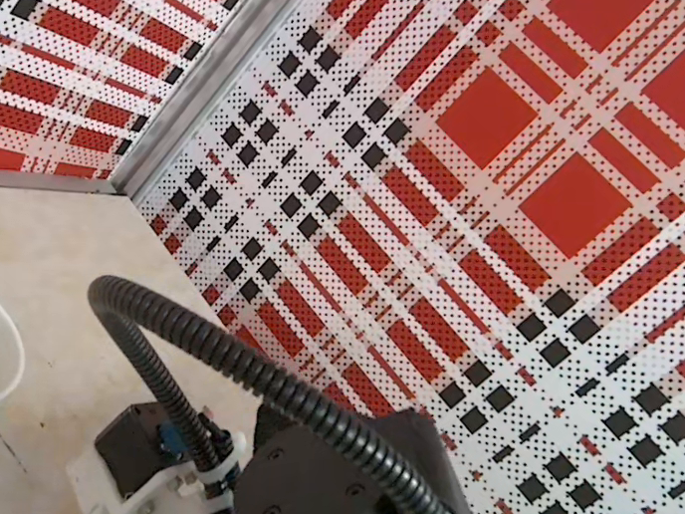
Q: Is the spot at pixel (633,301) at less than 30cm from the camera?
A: no
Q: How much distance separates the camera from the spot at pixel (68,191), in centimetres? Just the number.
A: 69.0
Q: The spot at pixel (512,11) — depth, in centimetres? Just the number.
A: 69.5
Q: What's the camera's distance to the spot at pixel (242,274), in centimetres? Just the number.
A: 78.9
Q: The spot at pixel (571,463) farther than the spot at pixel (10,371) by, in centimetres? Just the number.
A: 38.0
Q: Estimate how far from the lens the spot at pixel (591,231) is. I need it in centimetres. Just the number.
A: 68.3
